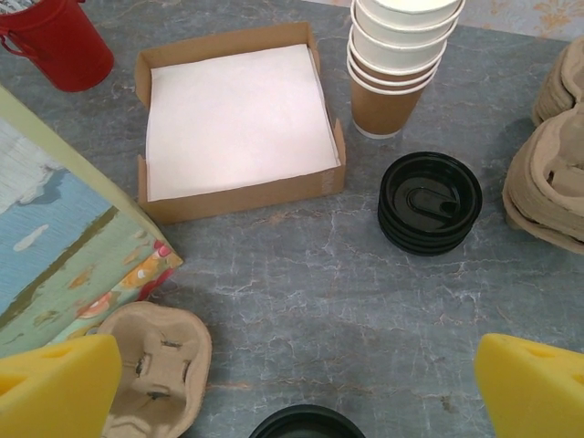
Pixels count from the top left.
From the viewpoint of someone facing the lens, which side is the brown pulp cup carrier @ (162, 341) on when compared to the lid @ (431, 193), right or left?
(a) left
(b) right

(b) right

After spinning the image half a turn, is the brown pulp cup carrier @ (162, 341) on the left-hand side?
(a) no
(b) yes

(a) no

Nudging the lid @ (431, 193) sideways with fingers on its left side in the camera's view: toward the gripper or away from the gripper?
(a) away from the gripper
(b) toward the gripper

(a) away from the gripper

